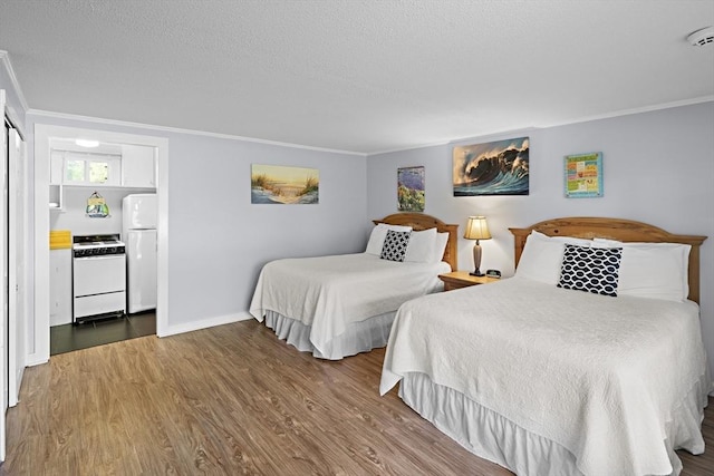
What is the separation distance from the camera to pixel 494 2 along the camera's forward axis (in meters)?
1.60

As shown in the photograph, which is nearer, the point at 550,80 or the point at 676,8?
the point at 676,8

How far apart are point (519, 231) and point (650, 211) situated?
3.74 ft

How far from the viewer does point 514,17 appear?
1.71 m

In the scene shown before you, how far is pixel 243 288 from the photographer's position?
15.5 ft

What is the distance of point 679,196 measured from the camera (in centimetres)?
307

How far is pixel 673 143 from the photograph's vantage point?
310cm

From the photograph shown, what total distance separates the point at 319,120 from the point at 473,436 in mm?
2925

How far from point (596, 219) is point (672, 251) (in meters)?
0.69

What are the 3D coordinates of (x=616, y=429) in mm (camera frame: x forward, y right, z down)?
(1633, 1107, 819)

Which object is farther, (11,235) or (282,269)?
(282,269)

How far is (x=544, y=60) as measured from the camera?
2.21 m

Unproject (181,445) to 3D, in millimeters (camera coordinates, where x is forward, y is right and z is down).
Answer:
(2252, -1034, 1221)

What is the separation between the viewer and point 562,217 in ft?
12.4

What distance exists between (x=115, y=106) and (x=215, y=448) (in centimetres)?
281

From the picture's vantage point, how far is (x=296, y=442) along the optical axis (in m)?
2.28

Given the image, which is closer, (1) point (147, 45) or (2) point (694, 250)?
(1) point (147, 45)

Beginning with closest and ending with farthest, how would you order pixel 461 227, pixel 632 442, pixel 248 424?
pixel 632 442, pixel 248 424, pixel 461 227

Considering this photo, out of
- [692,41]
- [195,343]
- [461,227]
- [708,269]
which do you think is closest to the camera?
[692,41]

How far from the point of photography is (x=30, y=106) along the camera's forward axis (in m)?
3.22

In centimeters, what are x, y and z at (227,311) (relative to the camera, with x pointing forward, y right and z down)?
(459, -156, 88)

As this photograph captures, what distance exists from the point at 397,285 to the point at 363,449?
1965 millimetres

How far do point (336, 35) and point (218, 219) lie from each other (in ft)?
10.1
